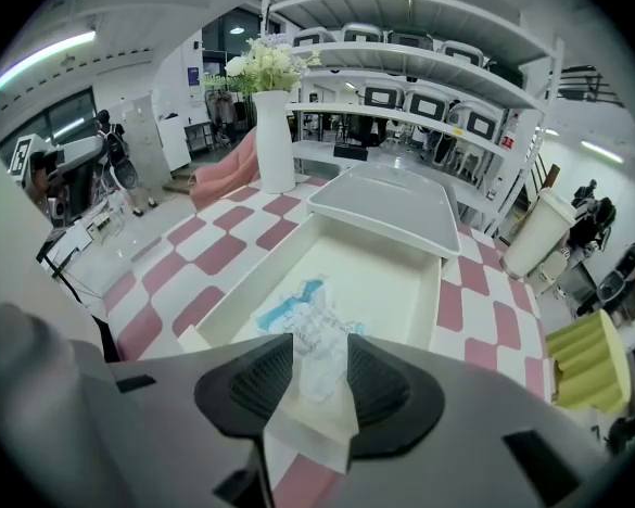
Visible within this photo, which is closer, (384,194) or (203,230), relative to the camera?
(384,194)

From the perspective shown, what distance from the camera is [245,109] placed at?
12.277 ft

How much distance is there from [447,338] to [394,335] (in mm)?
86

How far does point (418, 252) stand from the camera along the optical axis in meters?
0.194

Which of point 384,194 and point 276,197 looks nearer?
point 384,194

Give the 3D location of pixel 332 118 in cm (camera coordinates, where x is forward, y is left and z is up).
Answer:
(403.5, -44.2, 402.4)

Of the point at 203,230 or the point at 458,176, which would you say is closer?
the point at 203,230

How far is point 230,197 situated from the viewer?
15.98 inches

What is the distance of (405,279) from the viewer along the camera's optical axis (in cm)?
20.9

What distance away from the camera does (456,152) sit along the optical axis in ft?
9.520

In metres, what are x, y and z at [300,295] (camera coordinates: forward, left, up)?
(0.183, 0.020, -0.048)

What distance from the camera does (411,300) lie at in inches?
7.34

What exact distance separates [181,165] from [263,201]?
3795mm

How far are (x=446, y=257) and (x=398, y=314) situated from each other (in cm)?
8.5

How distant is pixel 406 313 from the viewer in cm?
17.5

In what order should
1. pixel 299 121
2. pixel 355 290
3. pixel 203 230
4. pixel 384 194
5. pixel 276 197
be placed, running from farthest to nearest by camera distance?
pixel 299 121 > pixel 276 197 > pixel 203 230 > pixel 384 194 > pixel 355 290

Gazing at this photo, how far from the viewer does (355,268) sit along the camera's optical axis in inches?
8.67

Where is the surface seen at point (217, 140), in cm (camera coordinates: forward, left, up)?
(345.6, 267.4, 302.8)

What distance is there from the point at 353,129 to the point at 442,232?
8.753 ft

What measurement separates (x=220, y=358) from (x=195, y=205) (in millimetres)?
1259

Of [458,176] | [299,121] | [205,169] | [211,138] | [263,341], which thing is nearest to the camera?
[263,341]

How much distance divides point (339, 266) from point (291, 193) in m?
0.276

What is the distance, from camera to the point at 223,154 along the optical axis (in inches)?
124.05
